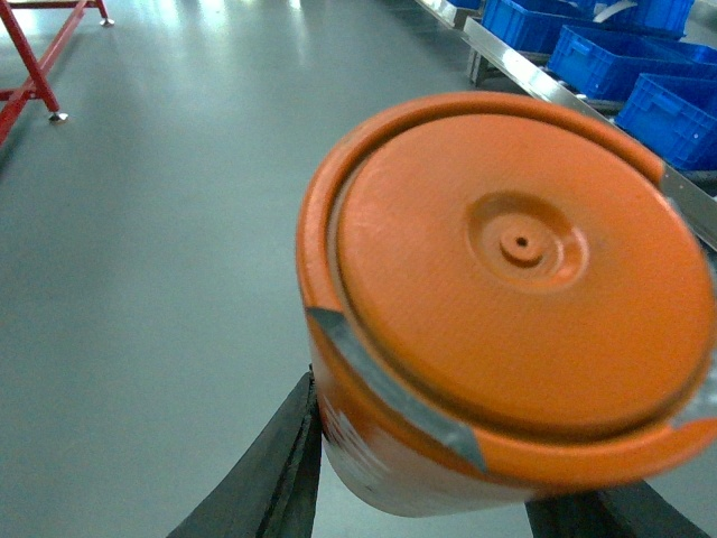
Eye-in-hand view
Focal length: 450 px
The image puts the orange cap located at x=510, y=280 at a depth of sixty-seven millimetres.
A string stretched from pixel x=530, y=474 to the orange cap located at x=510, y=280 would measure twenty-eight millimetres.
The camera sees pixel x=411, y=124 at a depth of sixty-eight millimetres.
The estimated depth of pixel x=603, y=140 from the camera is sixty-nine millimetres.
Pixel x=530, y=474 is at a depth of sixty-two millimetres.
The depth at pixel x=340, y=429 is seventy-seven millimetres.
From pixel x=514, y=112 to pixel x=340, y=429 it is sixty millimetres.
